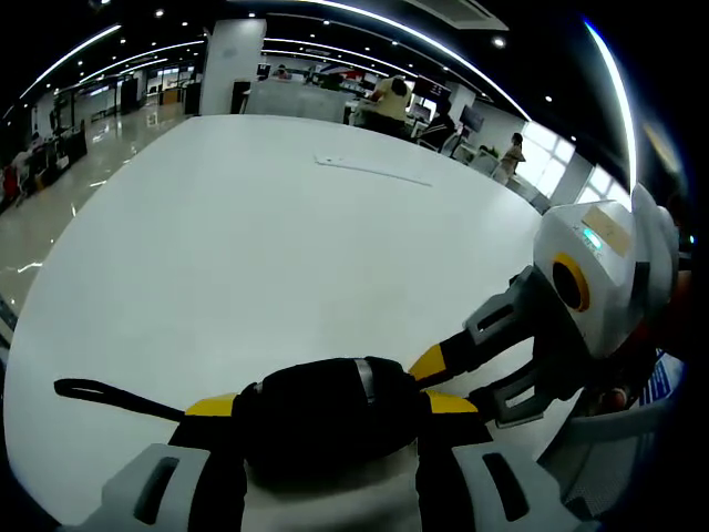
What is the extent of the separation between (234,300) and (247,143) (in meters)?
0.439

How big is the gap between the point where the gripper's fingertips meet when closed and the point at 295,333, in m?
0.075

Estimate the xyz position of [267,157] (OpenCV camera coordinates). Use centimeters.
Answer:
(-14.4, -23.8, 39.3)

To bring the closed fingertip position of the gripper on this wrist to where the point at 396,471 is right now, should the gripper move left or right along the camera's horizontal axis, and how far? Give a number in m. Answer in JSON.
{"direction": "right", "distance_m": 0.034}

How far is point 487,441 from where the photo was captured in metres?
0.052

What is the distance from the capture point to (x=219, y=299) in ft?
0.584

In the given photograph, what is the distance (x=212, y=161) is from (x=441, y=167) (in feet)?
2.205

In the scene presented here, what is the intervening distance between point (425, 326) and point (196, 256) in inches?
9.21

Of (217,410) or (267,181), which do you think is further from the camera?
(267,181)

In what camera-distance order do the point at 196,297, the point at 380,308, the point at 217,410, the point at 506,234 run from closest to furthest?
the point at 217,410, the point at 196,297, the point at 380,308, the point at 506,234

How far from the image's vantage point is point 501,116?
3953 mm

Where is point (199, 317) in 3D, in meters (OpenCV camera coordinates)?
(-0.114, 0.029, 0.162)

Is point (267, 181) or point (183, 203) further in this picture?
point (267, 181)

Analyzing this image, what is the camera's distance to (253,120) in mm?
625

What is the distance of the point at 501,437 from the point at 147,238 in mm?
418

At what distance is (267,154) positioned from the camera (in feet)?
1.325

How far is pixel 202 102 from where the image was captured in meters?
2.839

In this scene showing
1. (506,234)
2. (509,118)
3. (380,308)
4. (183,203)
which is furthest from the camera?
(509,118)

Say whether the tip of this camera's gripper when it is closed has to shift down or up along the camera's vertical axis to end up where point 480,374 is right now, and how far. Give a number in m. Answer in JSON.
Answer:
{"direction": "down", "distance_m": 0.031}

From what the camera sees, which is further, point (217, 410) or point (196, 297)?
point (196, 297)

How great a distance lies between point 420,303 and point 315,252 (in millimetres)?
121

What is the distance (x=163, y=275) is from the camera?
176 mm

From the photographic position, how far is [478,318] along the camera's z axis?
0.148 m

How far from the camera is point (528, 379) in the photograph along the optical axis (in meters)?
0.099

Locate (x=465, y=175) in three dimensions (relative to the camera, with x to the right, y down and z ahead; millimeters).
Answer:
(458, -390, 719)

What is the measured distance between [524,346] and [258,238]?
0.344 meters

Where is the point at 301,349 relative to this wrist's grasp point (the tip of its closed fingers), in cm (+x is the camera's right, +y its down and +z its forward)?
(-3.4, -0.7, 5.3)
